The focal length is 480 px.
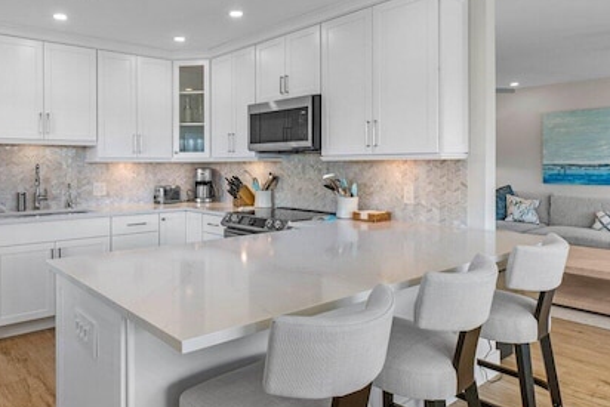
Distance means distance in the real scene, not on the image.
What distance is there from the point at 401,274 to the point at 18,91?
3375mm

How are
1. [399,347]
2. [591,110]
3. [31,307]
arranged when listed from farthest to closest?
[591,110], [31,307], [399,347]

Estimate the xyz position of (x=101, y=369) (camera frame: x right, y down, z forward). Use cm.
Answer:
(-66, 54, 151)

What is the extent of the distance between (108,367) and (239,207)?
302cm

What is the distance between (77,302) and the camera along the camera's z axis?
65.6 inches

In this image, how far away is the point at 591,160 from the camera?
6.73 metres

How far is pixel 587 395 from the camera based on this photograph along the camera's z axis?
116 inches

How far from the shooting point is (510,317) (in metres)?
2.11

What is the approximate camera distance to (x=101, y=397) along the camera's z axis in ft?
4.99

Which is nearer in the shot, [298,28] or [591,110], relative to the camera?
[298,28]

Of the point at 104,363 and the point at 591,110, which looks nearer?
the point at 104,363

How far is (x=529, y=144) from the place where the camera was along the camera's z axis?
24.1 feet

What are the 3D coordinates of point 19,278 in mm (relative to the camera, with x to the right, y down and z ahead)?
(-2125, 566, 3352)

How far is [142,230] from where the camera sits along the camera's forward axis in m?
4.04

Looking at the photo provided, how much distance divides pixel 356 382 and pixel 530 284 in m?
1.12

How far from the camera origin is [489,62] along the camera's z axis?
3.02 meters

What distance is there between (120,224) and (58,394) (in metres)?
2.15

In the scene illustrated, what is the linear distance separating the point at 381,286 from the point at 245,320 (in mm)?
391

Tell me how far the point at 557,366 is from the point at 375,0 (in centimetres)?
259

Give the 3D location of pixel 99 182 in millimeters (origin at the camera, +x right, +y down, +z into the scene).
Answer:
(-1974, -198, 4370)

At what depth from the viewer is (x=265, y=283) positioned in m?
1.60

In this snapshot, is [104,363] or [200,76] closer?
[104,363]

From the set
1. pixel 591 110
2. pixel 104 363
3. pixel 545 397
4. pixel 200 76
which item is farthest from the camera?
pixel 591 110
